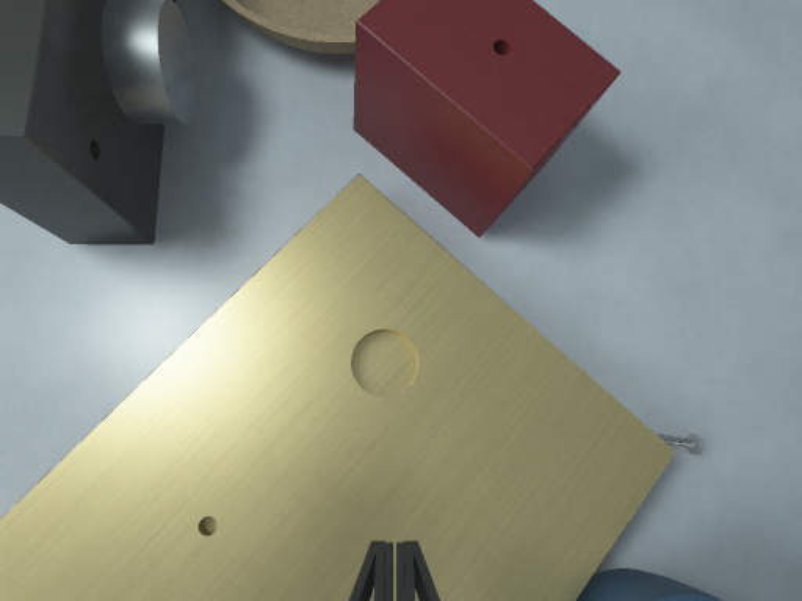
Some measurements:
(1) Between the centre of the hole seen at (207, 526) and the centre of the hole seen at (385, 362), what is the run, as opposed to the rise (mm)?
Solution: 90
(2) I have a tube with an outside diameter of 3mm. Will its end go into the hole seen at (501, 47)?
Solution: Yep.
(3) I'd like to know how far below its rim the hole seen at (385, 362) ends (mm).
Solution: 7
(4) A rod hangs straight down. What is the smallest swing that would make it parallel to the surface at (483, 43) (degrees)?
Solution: 90
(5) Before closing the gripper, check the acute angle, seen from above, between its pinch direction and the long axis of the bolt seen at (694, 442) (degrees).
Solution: 9
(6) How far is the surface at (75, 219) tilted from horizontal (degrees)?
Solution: 90
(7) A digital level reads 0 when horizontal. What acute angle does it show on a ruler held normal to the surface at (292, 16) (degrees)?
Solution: 90
